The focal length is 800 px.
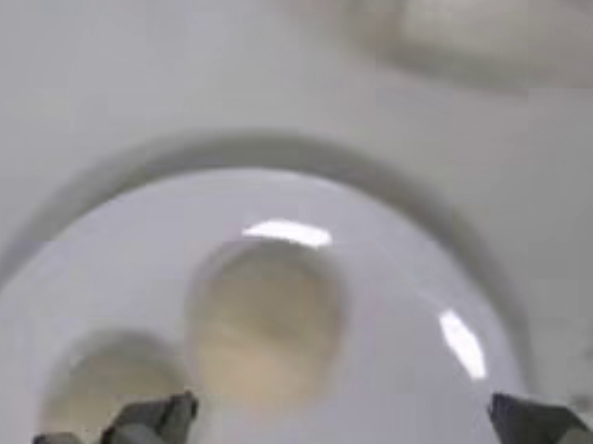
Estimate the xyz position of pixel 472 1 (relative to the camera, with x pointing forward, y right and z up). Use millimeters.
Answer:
(260, 58, 73)

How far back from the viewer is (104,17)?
44.7 centimetres

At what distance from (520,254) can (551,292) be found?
30mm

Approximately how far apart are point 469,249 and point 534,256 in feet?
0.13

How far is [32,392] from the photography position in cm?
41.5

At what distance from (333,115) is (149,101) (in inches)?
4.13

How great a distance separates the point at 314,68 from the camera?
461mm

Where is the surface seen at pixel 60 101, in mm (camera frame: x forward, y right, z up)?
(440, -130, 67)

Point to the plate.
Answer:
(371, 239)

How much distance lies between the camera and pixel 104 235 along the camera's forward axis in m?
0.41

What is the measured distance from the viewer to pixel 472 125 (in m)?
0.47

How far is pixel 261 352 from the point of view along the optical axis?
440 mm

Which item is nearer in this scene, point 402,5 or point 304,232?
point 402,5

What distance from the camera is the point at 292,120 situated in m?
0.46

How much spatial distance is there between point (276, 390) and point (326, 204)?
10.8 centimetres

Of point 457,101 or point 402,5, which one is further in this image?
point 457,101

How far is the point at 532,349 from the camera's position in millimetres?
465

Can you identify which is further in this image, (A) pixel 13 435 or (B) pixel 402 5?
(A) pixel 13 435
